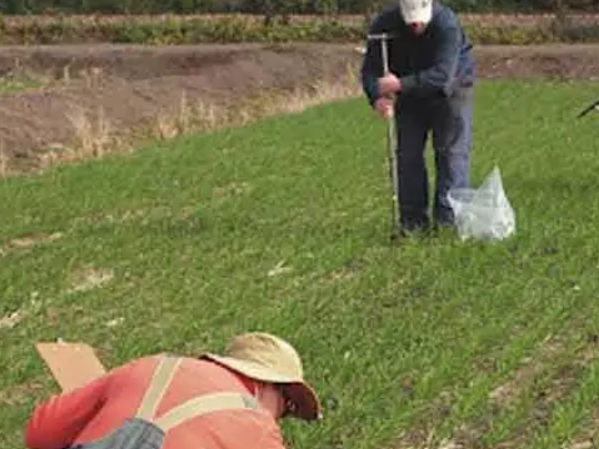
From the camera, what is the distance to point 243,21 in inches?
1774

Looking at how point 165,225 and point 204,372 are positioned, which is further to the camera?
point 165,225

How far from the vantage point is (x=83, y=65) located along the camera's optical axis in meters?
37.8

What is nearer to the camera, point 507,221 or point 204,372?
point 204,372

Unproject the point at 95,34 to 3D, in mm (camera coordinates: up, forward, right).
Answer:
(5986, 46620, -6396)

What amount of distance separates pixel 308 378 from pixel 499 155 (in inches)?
355

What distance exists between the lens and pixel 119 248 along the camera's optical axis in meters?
9.86

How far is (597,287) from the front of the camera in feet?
27.3

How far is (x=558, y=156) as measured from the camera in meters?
14.8

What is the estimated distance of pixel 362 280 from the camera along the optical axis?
8604 mm

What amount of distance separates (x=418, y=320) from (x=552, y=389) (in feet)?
4.27

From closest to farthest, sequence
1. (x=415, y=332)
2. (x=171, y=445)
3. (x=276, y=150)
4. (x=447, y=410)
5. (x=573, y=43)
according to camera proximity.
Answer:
(x=171, y=445) → (x=447, y=410) → (x=415, y=332) → (x=276, y=150) → (x=573, y=43)

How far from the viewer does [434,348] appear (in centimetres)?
702

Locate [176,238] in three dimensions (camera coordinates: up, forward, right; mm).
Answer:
(-98, 10182, -850)

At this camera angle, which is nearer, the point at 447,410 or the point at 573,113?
the point at 447,410

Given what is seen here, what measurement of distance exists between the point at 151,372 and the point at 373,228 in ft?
22.8

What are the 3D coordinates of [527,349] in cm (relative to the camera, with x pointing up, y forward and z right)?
(-61, 703, 112)

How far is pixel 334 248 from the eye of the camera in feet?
31.5

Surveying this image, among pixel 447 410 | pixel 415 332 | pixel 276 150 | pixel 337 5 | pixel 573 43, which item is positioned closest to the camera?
pixel 447 410

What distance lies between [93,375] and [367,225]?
265 inches

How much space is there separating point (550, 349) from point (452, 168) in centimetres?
290

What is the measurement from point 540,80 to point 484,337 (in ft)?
87.9

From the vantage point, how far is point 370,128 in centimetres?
1798
